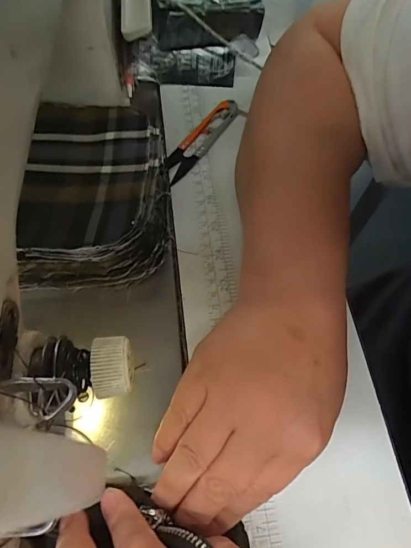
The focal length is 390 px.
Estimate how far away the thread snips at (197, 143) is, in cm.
32.7
